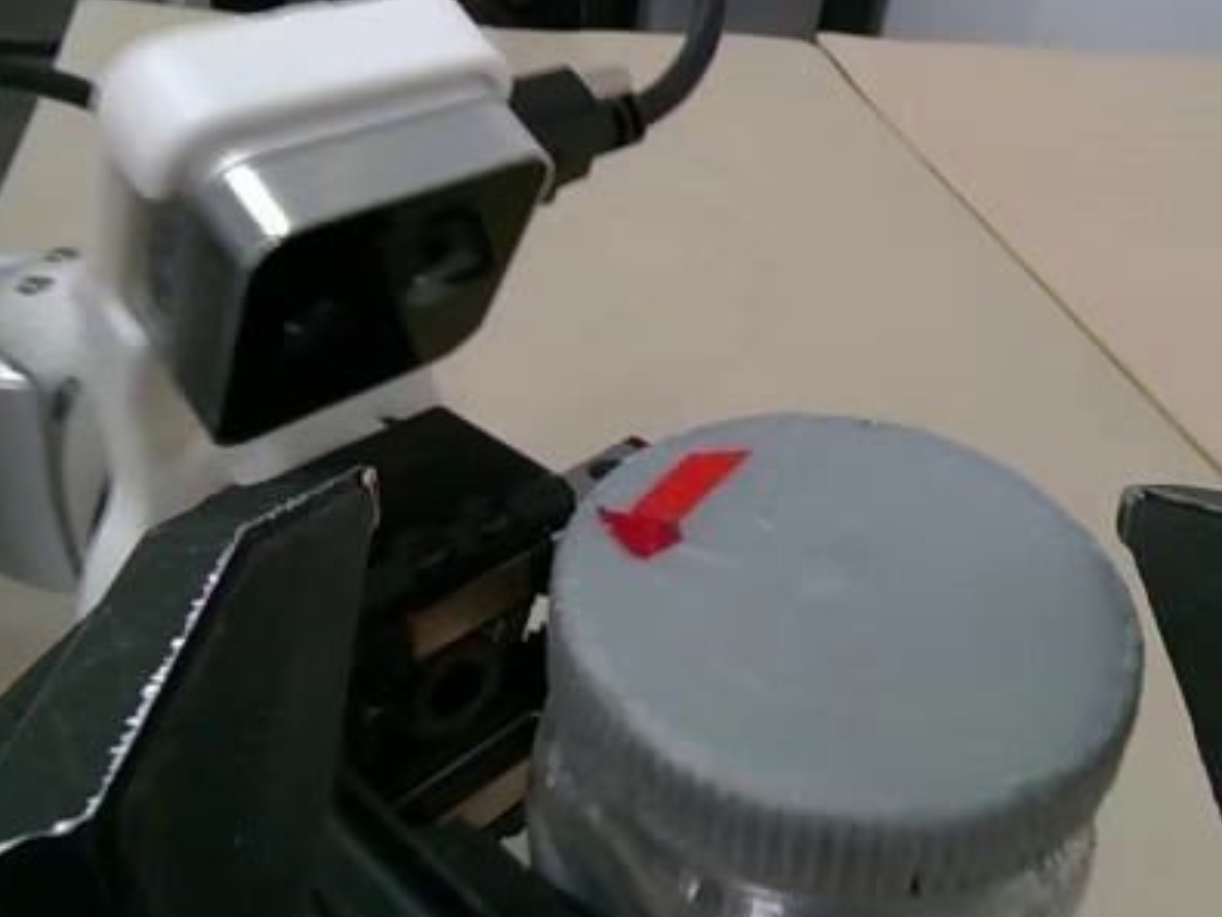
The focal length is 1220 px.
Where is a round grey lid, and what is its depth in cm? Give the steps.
Location: (847, 659)
Edge pixels: (550, 642), (1139, 669)
Apparent size = sqrt((1139 - 550)^2 + (669 - 642)^2) = 590 px
Real size ≈ 4.2 cm
Distance = focal length * real size / apparent size = 1220 * 4.2 / 590 = 8.7 cm
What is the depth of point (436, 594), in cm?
14.7
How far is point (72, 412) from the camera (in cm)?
20.1
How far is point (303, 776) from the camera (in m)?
0.081
